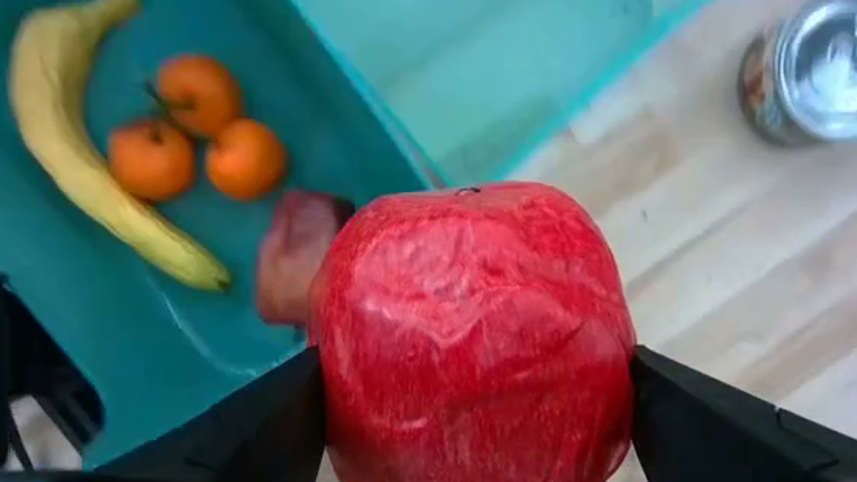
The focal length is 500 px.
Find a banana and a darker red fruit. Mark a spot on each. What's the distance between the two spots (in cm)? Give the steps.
Banana: pixel (62, 30), depth ≈ 27.0 cm
Darker red fruit: pixel (471, 333), depth ≈ 8.5 cm
Difference across the image ≈ 25.3 cm
Depth difference = 27.0 − 8.5 = 18.5 cm
Distance = √(difference across the image² + depth difference²) = √(25.3² + 18.5²) = 31.3 cm
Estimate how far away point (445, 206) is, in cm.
9.6
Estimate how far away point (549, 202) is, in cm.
10.0
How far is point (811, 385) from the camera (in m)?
0.327
